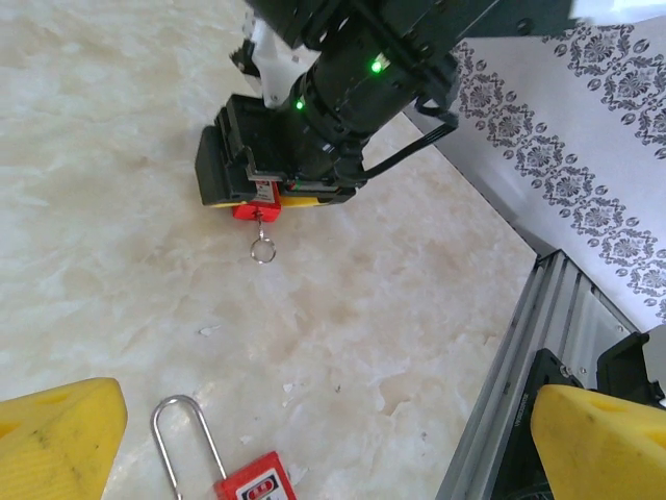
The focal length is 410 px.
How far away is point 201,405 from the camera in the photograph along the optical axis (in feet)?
0.881

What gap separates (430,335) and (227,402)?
21.1 centimetres

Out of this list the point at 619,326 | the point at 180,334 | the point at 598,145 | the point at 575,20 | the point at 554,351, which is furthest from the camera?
the point at 619,326

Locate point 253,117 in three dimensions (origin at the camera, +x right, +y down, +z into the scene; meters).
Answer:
(-0.049, -0.092, 0.277)

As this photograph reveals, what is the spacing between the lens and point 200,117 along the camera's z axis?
39.4 cm

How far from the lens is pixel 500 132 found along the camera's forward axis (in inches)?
23.20

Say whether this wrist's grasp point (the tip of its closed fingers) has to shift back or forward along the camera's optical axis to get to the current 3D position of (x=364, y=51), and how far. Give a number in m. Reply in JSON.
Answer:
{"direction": "forward", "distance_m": 0.110}

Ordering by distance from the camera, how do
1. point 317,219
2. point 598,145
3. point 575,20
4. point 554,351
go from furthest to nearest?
point 598,145 > point 554,351 > point 317,219 > point 575,20

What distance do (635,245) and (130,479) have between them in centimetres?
65.0

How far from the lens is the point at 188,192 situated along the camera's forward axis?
1.132 ft

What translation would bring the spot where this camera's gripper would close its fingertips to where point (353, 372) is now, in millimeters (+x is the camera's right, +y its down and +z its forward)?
(22, 64, 245)

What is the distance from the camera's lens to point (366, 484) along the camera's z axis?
0.973ft

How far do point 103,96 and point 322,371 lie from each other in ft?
0.978

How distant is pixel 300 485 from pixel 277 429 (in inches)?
1.53

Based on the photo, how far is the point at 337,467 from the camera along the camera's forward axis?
0.959ft

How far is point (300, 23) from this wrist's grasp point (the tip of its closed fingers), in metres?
0.189

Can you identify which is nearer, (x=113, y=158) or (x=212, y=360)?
(x=212, y=360)

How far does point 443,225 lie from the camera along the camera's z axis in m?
0.505

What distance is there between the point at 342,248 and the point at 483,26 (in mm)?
251

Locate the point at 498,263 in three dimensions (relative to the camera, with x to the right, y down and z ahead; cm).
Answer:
(22.2, 1.2, 52.4)

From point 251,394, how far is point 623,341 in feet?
1.011

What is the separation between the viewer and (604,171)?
0.540m

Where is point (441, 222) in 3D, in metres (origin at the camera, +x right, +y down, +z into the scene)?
(0.143, -0.038, 0.506)

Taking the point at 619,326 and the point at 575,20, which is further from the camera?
the point at 619,326

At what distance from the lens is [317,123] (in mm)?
244

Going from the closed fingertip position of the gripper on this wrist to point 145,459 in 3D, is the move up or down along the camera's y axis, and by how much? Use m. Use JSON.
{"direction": "down", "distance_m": 0.087}

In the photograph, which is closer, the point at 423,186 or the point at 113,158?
the point at 113,158
